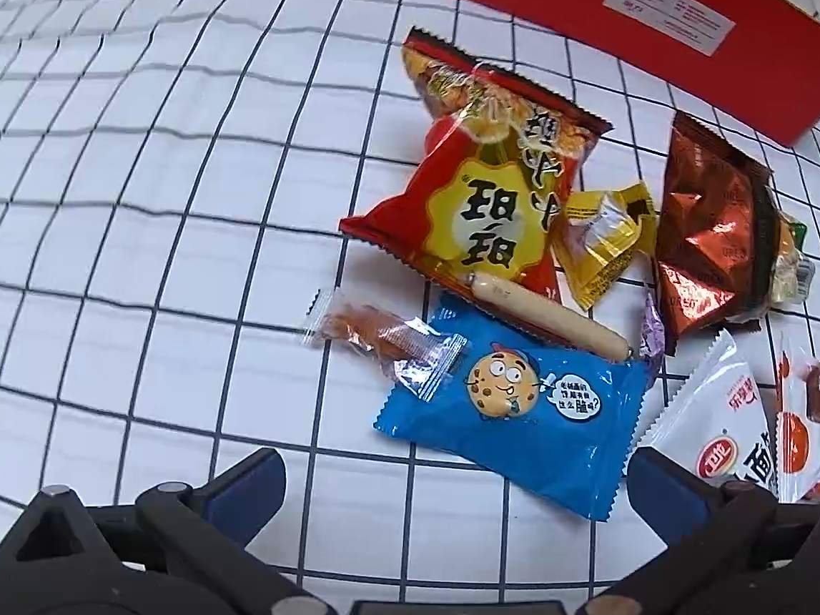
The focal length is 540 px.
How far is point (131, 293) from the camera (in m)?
0.20
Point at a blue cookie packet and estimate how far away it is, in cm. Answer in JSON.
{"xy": [520, 412], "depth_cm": 19.1}
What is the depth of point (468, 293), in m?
0.21
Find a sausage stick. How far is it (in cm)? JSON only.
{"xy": [550, 313], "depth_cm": 21.5}
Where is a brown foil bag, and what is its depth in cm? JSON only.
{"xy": [713, 234], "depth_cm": 21.8}
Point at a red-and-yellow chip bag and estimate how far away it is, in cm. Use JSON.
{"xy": [485, 192], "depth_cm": 19.8}
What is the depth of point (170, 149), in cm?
22.9
